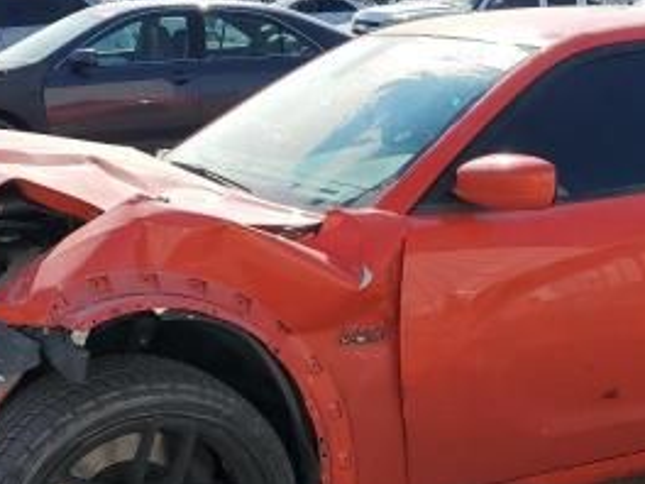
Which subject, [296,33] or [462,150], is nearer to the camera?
[462,150]

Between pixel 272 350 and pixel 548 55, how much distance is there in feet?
4.15

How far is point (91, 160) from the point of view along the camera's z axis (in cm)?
374

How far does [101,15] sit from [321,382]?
805 cm

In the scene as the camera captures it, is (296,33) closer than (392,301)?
No

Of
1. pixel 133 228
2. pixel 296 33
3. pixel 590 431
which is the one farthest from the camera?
pixel 296 33

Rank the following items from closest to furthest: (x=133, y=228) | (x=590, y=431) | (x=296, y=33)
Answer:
1. (x=133, y=228)
2. (x=590, y=431)
3. (x=296, y=33)

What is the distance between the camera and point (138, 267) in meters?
3.03

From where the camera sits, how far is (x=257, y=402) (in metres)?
3.43

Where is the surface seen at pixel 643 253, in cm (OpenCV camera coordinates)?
(95, 3, 359)

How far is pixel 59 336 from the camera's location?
3015 millimetres

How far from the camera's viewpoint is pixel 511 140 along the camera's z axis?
3.58 metres

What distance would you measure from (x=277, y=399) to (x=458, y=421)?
20.1 inches

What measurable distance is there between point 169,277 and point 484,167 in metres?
0.90

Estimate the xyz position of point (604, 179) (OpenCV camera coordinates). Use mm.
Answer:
(845, -188, 3655)

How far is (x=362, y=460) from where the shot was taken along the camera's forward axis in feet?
11.0

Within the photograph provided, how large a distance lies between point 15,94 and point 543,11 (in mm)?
6700

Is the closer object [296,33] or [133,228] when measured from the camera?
[133,228]

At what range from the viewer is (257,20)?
36.7 feet

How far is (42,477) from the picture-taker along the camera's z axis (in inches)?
116

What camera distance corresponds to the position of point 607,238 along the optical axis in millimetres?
3547

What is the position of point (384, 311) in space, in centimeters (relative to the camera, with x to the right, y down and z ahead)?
(17, 19, 332)

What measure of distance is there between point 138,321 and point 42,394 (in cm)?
32
